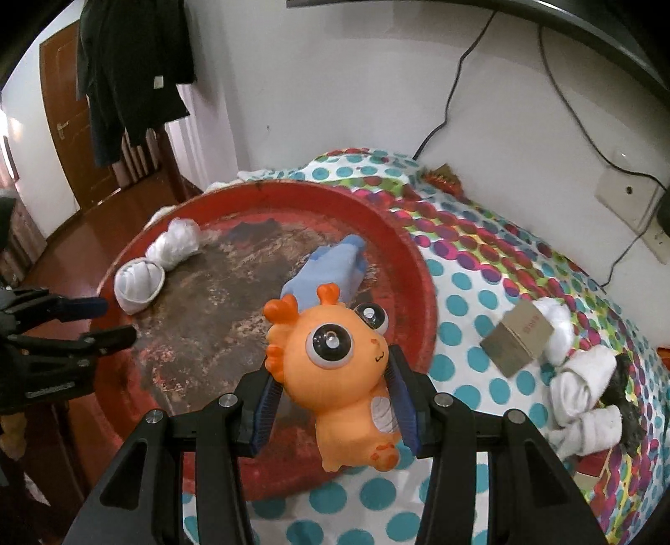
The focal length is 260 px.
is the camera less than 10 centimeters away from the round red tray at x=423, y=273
No.
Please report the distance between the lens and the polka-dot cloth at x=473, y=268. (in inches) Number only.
10.1
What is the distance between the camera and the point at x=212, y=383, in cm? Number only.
17.5
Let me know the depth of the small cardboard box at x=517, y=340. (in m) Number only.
0.156
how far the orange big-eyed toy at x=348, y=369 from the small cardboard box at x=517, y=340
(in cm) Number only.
14.9
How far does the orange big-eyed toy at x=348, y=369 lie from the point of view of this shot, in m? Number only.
0.089
